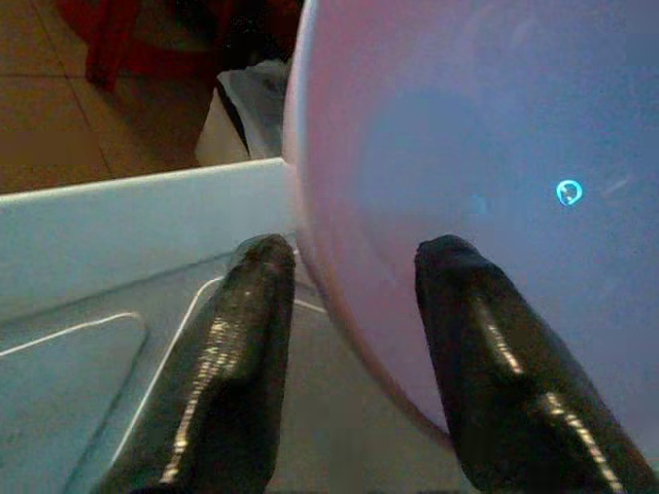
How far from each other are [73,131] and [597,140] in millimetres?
1013

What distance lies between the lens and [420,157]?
0.131 m

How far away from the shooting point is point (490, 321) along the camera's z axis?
65 millimetres

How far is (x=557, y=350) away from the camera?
61 millimetres

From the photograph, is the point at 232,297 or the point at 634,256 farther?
the point at 634,256

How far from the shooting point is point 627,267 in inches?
5.72

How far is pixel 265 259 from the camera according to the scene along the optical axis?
0.262 feet

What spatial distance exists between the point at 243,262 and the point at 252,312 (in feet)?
0.053

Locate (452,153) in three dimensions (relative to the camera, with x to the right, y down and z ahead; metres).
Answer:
(0.041, -0.029, 0.135)

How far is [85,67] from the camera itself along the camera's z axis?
97.4 centimetres

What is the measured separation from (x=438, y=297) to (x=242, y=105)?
2.737 ft

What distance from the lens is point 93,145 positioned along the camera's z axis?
90.7 centimetres

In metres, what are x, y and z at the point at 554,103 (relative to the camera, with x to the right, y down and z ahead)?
(0.077, -0.047, 0.140)

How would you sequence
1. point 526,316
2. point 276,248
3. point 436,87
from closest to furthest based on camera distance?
point 526,316
point 276,248
point 436,87

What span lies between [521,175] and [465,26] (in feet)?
0.172

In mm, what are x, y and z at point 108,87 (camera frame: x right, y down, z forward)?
(-520, -365, 986)

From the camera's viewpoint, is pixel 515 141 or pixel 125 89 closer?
pixel 515 141

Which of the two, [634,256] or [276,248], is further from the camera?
[634,256]

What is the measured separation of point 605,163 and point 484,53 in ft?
0.190

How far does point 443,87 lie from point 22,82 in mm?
1060

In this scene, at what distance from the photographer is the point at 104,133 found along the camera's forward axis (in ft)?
3.058

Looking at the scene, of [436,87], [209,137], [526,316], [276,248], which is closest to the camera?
[526,316]

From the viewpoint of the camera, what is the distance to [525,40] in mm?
132
